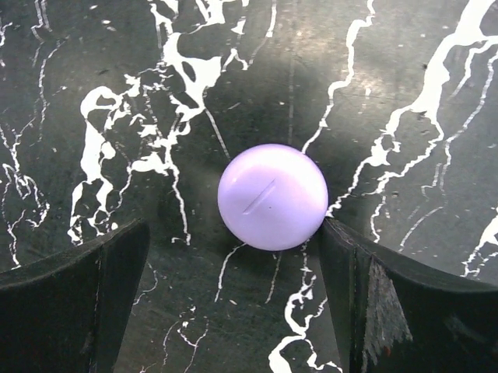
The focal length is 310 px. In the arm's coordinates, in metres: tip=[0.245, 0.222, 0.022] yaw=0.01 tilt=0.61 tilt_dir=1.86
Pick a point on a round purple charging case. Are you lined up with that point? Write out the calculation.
Round purple charging case: at (272, 188)
Where the gripper would land if lowered vertically: (232, 223)
Error right in the picture ~ 0.019 m
Error up in the picture ~ 0.023 m
Picture right, in the arm's axes = (cos(yaw), sin(yaw)) = (cos(0.01), sin(0.01)) = (1.000, 0.010)
Picture up, in the arm's axes = (-sin(yaw), cos(yaw)) = (-0.010, 1.000)
Move = error right * picture right + error up * picture up = 0.019 * (1.000, 0.010) + 0.023 * (-0.010, 1.000) = (0.019, 0.023) m
Goal = tip + move = (0.245, 0.222) + (0.019, 0.023) = (0.264, 0.245) m
Distance to move = sqrt(0.019**2 + 0.023**2) = 0.030 m
Lined up (within 0.02 m)? 0.030 >= 0.02, so no
